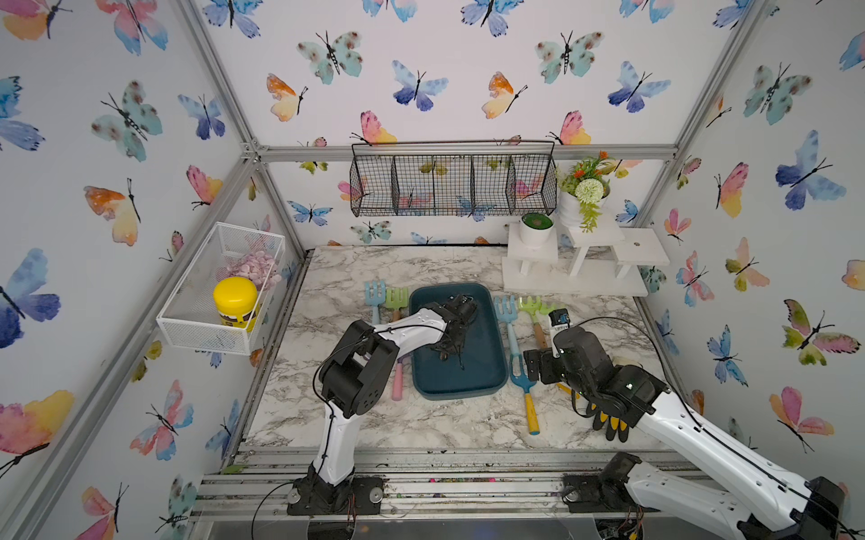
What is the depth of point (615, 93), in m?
0.865
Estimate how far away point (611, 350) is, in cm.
98.4
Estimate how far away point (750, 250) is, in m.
0.749
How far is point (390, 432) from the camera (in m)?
0.844
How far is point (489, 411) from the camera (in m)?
0.879
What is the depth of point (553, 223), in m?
0.976
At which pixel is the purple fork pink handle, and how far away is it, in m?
(397, 381), 0.912 m
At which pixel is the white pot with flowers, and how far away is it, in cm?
(584, 185), 83.6 cm
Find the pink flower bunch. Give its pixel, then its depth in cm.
(260, 267), 70.5 cm
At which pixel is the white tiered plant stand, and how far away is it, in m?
(601, 259), 1.221 m
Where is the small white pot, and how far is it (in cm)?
(535, 229), 96.3 cm
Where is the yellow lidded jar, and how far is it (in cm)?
(236, 297), 63.8 cm
